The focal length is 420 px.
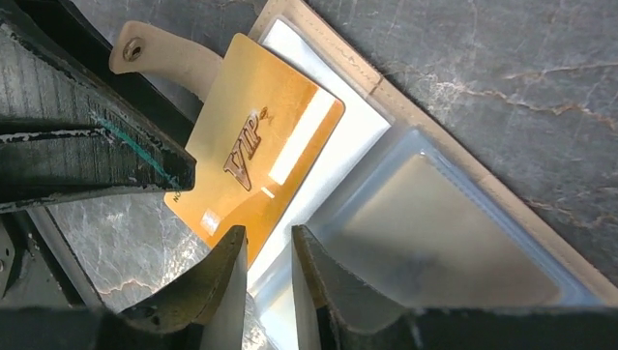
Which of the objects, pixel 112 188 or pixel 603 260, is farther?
pixel 112 188

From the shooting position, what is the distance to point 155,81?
0.207 metres

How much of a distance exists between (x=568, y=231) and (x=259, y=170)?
102 mm

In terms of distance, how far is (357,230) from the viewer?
0.151 meters

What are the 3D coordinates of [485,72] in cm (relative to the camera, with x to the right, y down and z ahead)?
(5.1, -3.0, 12.7)

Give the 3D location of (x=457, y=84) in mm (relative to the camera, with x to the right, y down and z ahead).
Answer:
(45, -27, 131)

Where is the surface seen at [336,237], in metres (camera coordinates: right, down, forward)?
(0.010, 0.023, 0.156)

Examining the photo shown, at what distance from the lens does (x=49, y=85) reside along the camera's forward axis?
0.125 metres

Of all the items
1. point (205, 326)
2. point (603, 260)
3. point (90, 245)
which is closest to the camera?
point (205, 326)

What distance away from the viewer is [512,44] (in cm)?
12.3

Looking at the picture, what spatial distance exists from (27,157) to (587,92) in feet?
0.550

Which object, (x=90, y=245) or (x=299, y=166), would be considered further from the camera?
(x=90, y=245)

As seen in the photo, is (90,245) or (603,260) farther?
(90,245)

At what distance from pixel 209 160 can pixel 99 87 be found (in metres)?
0.056

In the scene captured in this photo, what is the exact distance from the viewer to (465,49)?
0.129 m

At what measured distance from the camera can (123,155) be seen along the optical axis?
14.1 centimetres

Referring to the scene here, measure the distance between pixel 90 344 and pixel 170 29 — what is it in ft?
0.642

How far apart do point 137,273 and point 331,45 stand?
0.166 meters

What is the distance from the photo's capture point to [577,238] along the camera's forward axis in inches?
4.62

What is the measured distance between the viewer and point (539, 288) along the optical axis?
12.3cm

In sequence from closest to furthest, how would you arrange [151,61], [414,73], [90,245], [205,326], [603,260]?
[205,326] < [603,260] < [414,73] < [151,61] < [90,245]

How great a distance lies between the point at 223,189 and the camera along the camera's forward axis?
6.79 inches
